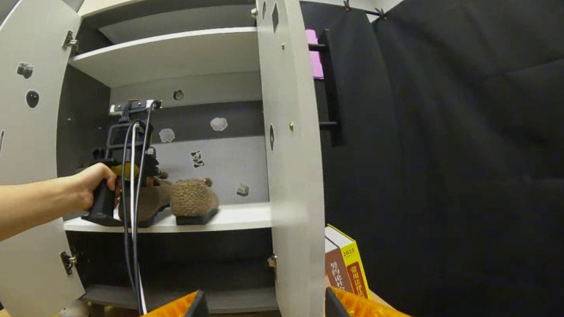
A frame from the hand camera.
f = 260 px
Between point (x=441, y=292) and point (x=378, y=64), how far is it (inches)?
~42.5 inches
Using depth, how far is point (x=437, y=59) from point (x=209, y=64) (inches)?
~31.7 inches
Compute the depth of point (x=441, y=292) in camera coordinates. Report lengths in inches.
~25.8 inches
Depth reading at point (x=437, y=59) (inches)?
~28.8 inches
